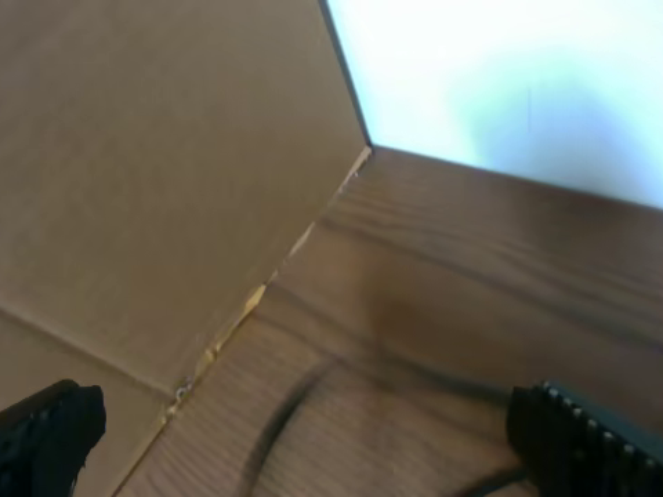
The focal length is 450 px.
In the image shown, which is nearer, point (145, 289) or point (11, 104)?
point (11, 104)

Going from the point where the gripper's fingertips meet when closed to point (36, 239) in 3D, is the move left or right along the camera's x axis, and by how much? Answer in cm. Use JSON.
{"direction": "left", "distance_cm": 11.1}

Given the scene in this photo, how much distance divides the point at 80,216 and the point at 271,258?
0.131 metres

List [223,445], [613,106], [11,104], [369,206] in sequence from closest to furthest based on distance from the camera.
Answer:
[11,104], [613,106], [223,445], [369,206]

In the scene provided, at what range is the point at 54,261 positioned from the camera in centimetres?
18.0

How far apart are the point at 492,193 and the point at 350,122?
0.349ft

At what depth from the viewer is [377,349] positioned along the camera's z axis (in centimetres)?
25.8

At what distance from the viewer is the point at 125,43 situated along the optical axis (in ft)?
0.571

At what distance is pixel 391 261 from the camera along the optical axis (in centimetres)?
28.9

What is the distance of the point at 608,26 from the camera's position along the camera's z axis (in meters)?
0.191

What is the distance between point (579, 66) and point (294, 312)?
20.2 cm

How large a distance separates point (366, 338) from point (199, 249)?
108 mm

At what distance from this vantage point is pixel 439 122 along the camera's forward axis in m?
0.290

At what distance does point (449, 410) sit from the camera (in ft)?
0.749

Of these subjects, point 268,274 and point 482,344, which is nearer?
point 482,344

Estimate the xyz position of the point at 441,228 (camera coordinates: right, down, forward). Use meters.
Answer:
(0.070, -0.013, 0.292)

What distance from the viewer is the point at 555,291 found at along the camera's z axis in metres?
0.248

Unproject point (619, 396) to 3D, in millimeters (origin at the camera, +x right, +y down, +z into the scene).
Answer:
(132, 68, 211)

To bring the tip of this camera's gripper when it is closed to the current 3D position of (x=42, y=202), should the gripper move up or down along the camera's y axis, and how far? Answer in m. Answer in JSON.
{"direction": "up", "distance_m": 0.052}

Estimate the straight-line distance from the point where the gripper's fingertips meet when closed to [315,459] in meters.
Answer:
0.158

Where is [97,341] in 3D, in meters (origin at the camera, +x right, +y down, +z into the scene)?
(-0.112, 0.045, 0.209)

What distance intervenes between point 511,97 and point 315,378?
19.0 centimetres

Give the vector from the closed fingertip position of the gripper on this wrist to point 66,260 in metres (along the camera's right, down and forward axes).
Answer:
(-0.106, -0.029, 0.089)

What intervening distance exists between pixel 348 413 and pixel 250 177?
0.463 feet

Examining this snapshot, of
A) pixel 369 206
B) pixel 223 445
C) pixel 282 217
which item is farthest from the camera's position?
pixel 369 206

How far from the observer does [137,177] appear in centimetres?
19.7

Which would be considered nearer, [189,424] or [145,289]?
[145,289]
